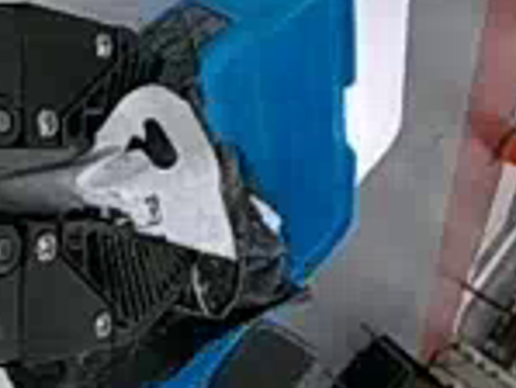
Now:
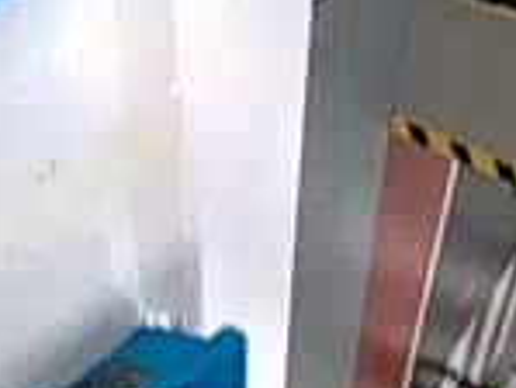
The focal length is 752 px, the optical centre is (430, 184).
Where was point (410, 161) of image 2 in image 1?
out of view
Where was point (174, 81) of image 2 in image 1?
out of view
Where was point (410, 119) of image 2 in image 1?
out of view
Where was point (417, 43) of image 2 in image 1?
out of view
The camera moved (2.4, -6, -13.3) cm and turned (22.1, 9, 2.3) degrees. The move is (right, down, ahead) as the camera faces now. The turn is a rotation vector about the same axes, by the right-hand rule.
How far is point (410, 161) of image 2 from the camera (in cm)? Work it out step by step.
Match in image 1: out of view, so can't triangulate
Depth by eye ≈ 331.9 cm
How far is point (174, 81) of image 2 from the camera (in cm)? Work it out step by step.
Match in image 1: out of view, so can't triangulate
Depth by eye ≈ 50.1 cm
